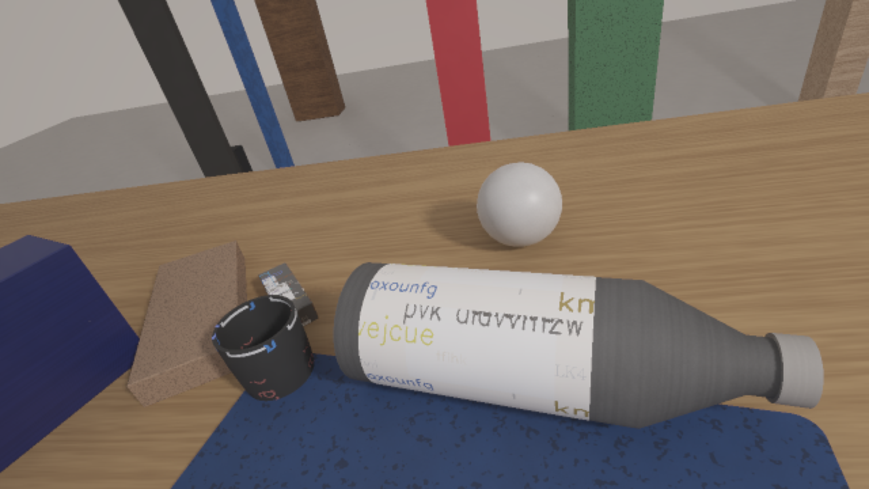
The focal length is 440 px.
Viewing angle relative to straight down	57°
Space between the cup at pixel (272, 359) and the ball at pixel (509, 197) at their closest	15 cm
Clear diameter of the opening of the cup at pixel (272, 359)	4 cm
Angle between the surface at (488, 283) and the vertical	86°
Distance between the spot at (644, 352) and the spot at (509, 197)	17 cm
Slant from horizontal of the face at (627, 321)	22°
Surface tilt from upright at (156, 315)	90°
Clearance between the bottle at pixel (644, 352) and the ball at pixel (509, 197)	8 cm
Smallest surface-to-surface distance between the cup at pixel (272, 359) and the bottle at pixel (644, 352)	4 cm
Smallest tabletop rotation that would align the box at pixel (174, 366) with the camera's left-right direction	68°
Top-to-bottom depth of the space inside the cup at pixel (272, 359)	4 cm
